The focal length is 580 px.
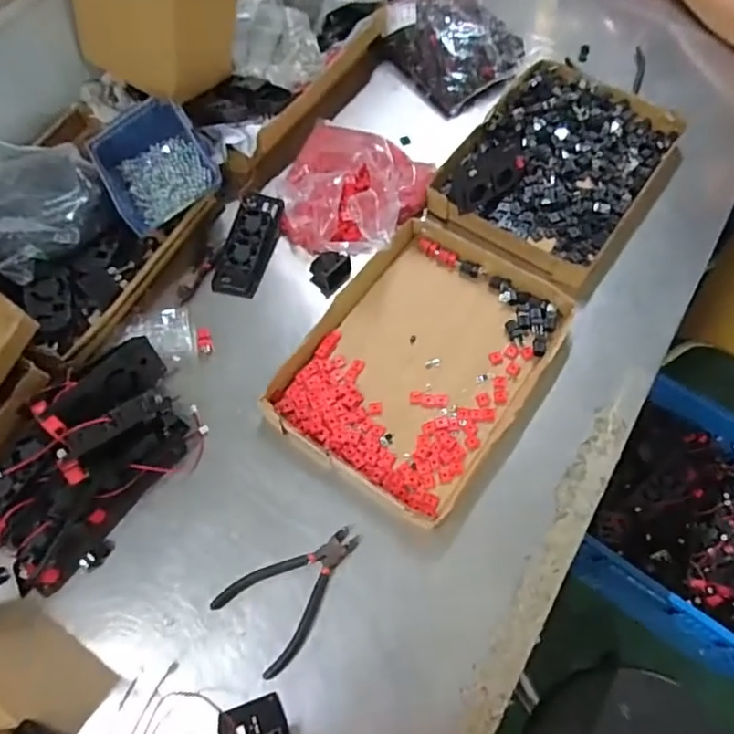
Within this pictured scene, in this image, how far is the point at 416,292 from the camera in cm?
70.6

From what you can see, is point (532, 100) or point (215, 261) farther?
point (532, 100)

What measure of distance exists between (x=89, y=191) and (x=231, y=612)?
19.77 inches

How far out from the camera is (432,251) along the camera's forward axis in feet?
2.390

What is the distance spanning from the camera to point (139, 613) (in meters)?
0.556

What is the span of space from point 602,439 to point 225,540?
415mm

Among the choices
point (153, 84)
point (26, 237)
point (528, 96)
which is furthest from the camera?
point (528, 96)

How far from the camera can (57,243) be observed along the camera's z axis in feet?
2.179

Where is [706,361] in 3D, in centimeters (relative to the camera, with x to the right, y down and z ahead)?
(90.9, -1.3, 155.0)

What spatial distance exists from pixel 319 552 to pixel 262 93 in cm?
59.0

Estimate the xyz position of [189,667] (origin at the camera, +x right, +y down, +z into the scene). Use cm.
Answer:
(-16.2, 27.5, 52.8)

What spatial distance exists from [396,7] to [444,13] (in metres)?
0.072

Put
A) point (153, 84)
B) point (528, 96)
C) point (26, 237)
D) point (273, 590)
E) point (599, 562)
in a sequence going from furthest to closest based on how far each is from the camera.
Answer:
point (599, 562) > point (528, 96) > point (153, 84) > point (26, 237) > point (273, 590)

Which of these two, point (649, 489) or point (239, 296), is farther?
point (649, 489)

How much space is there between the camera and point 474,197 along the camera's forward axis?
29.02 inches

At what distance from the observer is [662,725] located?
32.45 inches

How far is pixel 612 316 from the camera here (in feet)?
2.236

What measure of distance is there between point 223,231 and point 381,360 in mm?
276

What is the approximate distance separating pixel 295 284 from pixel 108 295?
21.7cm

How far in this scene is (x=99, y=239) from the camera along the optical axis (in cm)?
68.4

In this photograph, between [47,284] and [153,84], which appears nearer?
[47,284]

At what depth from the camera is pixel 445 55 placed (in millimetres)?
845

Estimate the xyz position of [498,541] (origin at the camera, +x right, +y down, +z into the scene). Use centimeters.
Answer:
(13.4, 17.8, 58.7)
